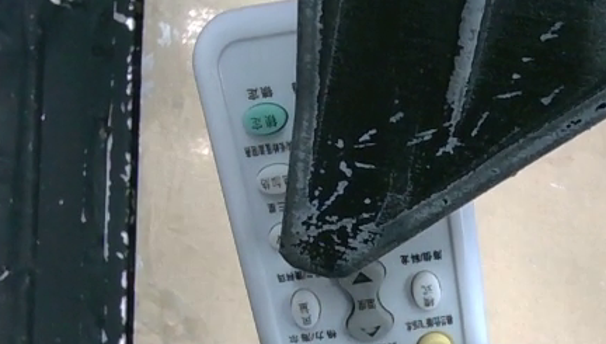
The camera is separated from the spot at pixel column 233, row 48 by 0.12 m.
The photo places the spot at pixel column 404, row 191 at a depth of 0.09 m.
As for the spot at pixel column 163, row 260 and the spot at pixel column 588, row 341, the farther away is the spot at pixel column 588, row 341.
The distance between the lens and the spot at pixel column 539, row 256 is 0.38 m.
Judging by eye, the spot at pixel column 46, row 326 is 0.30 m from the camera.
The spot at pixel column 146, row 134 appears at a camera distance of 0.33 m.
